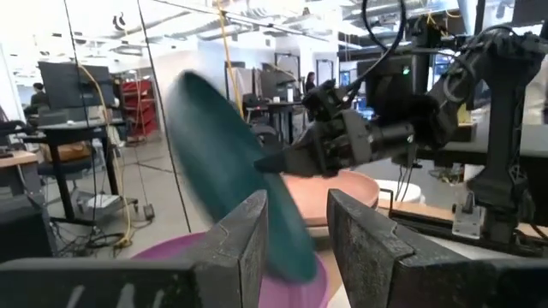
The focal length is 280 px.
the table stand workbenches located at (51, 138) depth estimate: 2.30 metres
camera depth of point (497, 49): 0.44 metres
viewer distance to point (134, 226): 2.55 metres
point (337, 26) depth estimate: 5.46 metres
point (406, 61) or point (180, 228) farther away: point (180, 228)
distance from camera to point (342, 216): 0.09 metres
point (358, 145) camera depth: 0.32 metres
